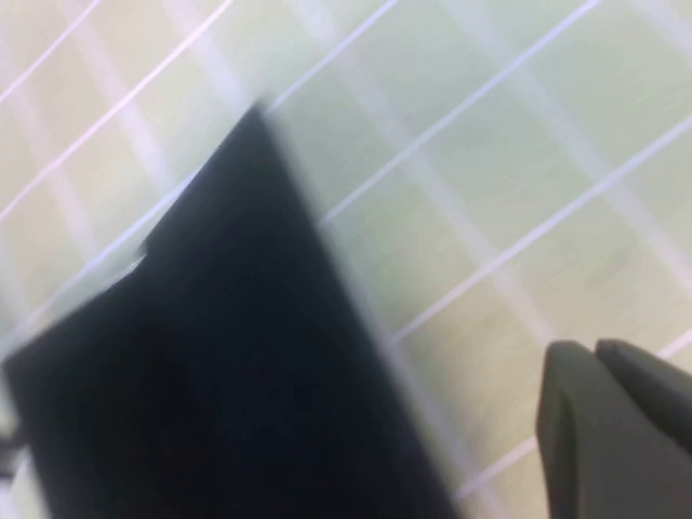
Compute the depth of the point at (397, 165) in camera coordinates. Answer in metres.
The point at (397, 165) sits about 0.232 m away.
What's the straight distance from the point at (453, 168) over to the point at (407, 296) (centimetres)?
Around 4.7 cm.
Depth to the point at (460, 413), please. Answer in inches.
Depth: 8.1 in.
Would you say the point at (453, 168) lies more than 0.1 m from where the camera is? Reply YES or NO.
YES
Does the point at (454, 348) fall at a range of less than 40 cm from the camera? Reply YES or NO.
YES
